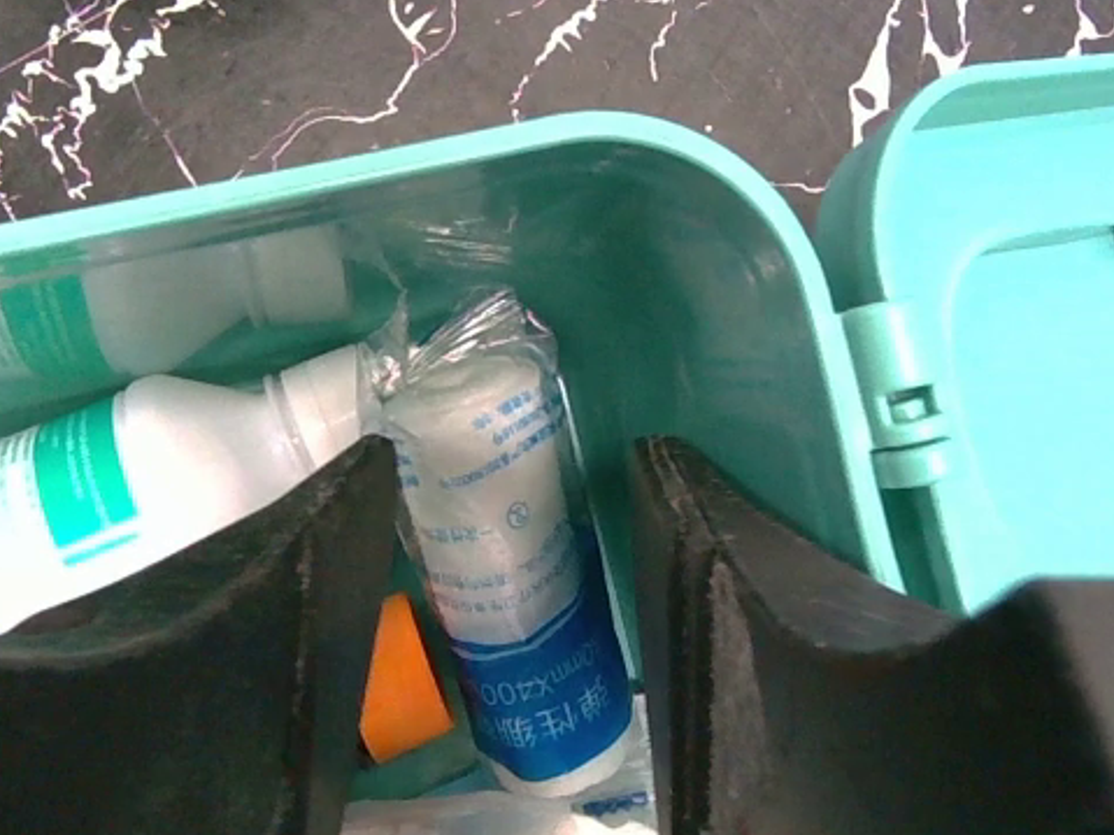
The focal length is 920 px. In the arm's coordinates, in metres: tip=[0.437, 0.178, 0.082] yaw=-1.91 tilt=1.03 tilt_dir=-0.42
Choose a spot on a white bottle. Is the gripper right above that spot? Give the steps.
White bottle: at (52, 512)
Going straight down, the gripper lands at: (512, 451)
Offset right in the image ~ -0.075 m
Offset up in the image ~ -0.010 m
Image right, in the arm's axes = (cos(yaw), sin(yaw)) = (cos(-1.91), sin(-1.91)) = (-0.333, -0.943)
Image up, in the arm's axes = (-sin(yaw), cos(yaw)) = (0.943, -0.333)
Move = offset right * image right + offset up * image up = -0.075 * (-0.333, -0.943) + (-0.010) * (0.943, -0.333) = (0.016, 0.074) m
New position = tip + move = (0.437, 0.178) + (0.016, 0.074) = (0.453, 0.252) m
Length of the move = sqrt(0.016**2 + 0.074**2) = 0.076 m
Lined up (within 0.02 m)? 0.076 >= 0.02, so no
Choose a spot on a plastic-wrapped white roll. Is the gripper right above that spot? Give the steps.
Plastic-wrapped white roll: at (517, 584)
Going straight down, the gripper lands at: (512, 451)
Offset right in the image ~ 0.001 m
Offset up in the image ~ -0.020 m
Image right, in the arm's axes = (cos(yaw), sin(yaw)) = (cos(-1.91), sin(-1.91)) = (-0.333, -0.943)
Image up, in the arm's axes = (-sin(yaw), cos(yaw)) = (0.943, -0.333)
Move = offset right * image right + offset up * image up = 0.001 * (-0.333, -0.943) + (-0.020) * (0.943, -0.333) = (-0.019, 0.006) m
New position = tip + move = (0.437, 0.178) + (-0.019, 0.006) = (0.418, 0.184) m
Length of the move = sqrt((-0.019)**2 + 0.006**2) = 0.01992 m
Lined up (within 0.02 m)? 0.01992 < 0.02, so yes
